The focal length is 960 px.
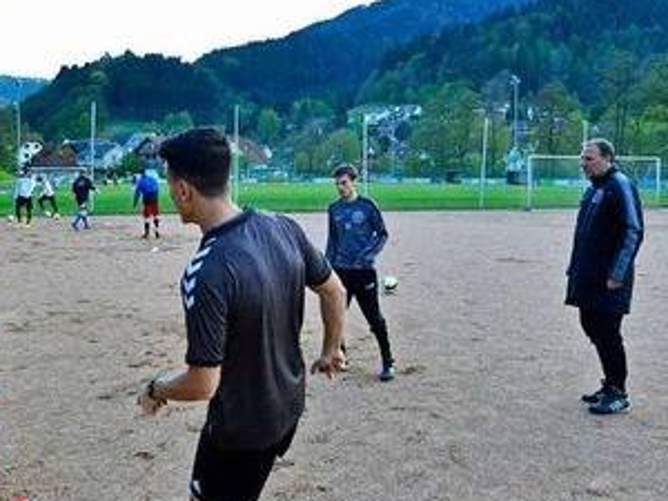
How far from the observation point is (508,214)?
134 ft

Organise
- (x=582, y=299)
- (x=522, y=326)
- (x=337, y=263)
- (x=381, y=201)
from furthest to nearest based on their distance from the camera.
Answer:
1. (x=381, y=201)
2. (x=522, y=326)
3. (x=337, y=263)
4. (x=582, y=299)

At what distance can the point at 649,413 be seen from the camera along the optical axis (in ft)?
24.8

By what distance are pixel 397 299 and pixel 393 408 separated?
6.47 metres

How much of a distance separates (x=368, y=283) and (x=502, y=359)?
175 cm

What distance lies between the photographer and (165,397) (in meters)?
3.11

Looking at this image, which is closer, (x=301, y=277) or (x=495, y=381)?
(x=301, y=277)

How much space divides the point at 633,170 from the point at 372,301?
179 feet

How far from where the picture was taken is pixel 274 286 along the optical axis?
10.4 feet

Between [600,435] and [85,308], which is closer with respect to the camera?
[600,435]

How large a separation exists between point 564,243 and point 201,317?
2332 centimetres

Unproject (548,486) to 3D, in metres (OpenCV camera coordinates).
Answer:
(1.28, 1.41, 5.78)

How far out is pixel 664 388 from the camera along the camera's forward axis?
8.43m

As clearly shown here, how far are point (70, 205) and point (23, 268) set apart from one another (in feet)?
97.3

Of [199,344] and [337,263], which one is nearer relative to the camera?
[199,344]

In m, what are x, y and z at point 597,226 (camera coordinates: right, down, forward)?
(1.97, -0.17, 7.42)

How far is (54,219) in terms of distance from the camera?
1368 inches

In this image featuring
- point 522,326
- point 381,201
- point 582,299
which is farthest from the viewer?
point 381,201

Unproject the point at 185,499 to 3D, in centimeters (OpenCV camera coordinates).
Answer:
(-86, 145, 547)

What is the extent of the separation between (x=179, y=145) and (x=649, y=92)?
82117 mm

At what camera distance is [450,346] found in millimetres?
10352

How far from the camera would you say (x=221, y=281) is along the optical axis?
3.03m

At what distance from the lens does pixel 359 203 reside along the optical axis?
345 inches
